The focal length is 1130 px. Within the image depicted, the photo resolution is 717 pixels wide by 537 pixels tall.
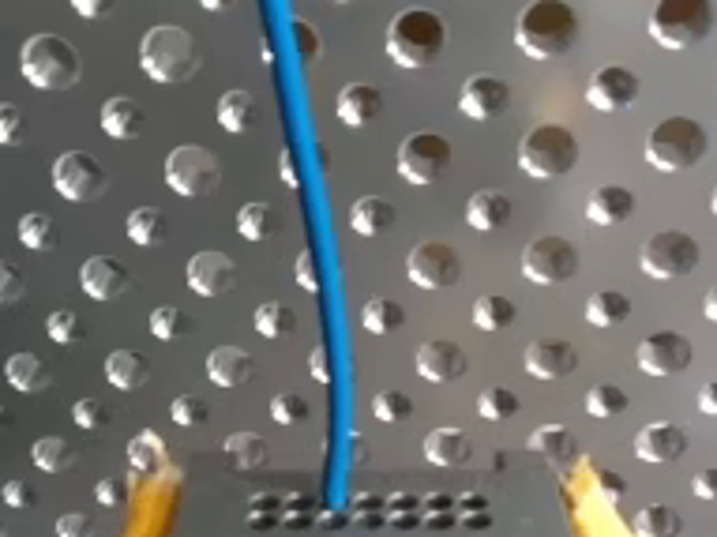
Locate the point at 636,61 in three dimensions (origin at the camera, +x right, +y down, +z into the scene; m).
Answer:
(0.043, -0.032, 0.179)

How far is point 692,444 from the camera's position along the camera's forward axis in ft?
0.70

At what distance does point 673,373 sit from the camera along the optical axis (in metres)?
0.21

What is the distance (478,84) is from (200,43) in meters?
0.04

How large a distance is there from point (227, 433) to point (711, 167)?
0.10 meters

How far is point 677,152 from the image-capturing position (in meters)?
0.19

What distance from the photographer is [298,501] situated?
0.397 ft

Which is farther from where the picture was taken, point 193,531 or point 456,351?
point 456,351

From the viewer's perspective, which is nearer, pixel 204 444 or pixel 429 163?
pixel 429 163

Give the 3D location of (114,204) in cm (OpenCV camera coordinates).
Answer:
(-4.3, -1.1, 19.9)

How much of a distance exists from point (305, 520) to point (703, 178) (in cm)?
10.2

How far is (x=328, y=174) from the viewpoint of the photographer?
193mm

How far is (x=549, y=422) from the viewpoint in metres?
0.21

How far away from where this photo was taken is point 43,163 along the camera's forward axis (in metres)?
0.20

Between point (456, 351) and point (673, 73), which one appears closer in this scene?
point (673, 73)

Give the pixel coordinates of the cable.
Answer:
(309,193)

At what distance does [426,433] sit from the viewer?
0.22m

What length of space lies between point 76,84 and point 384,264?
0.06m
